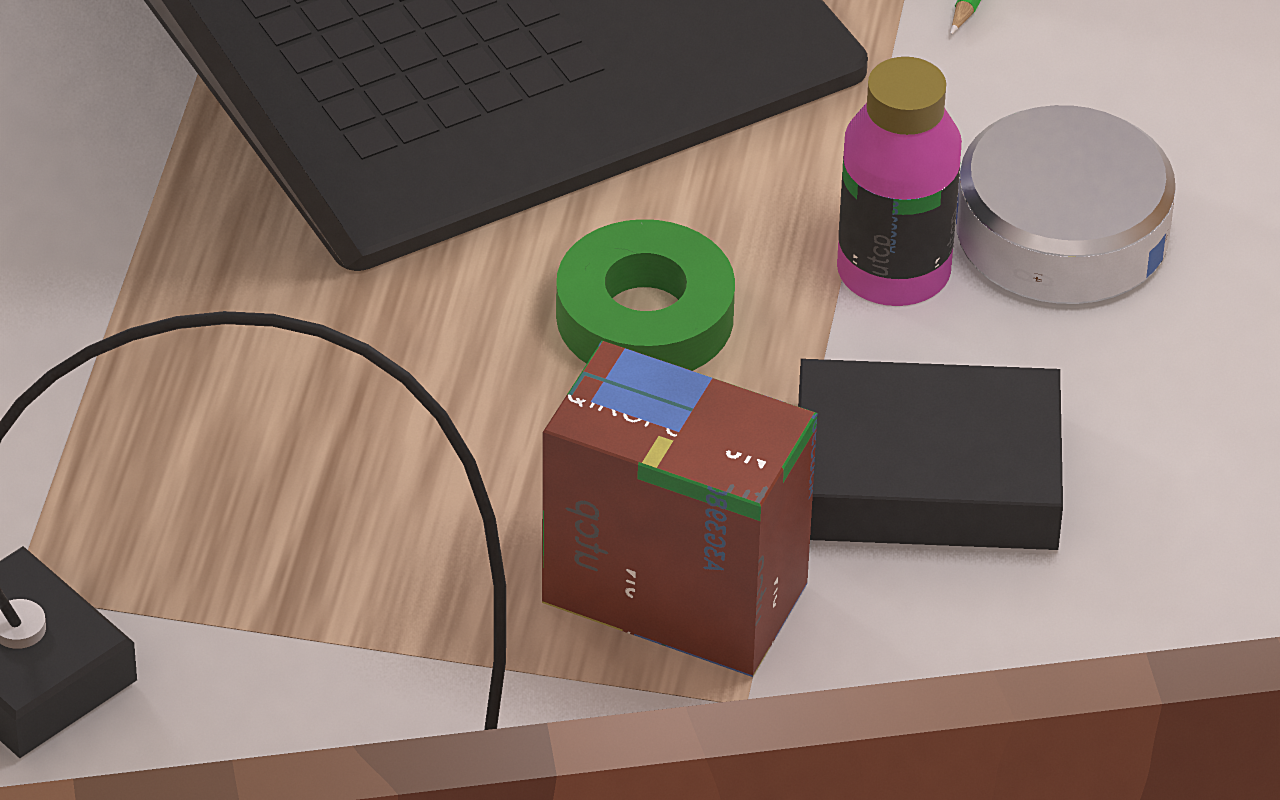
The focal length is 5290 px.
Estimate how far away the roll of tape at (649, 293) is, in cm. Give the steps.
True size ≈ 6.9 cm
Endpoints: (556, 287), (733, 299)
Apparent size = √((733 - 556)² + (299 - 287)²) = 177 px
Depth = focal length · true size / apparent size = 5290 · 6.9 / 177 = 206.2 cm
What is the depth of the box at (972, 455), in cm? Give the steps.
True size ≈ 9.2 cm
Endpoints: (815, 449), (1061, 459)
Apparent size = √((1061 - 815)² + (459 - 449)²) = 246 px
Depth = focal length · true size / apparent size = 5290 · 9.2 / 246 = 197.8 cm
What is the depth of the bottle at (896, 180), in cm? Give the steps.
True size ≈ 4.5 cm
Endpoints: (842, 177), (958, 185)
Apparent size = √((958 - 842)² + (185 - 177)²) = 116 px
Depth = focal length · true size / apparent size = 5290 · 4.5 / 116 = 205.2 cm
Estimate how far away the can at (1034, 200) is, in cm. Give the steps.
True size ≈ 8.4 cm
Endpoints: (958, 191), (1171, 217)
Apparent size = √((1171 - 958)² + (217 - 191)²) = 215 px
Depth = focal length · true size / apparent size = 5290 · 8.4 / 215 = 206.7 cm
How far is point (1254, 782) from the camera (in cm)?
156.7
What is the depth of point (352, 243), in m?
2.069
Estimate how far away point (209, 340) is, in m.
2.059
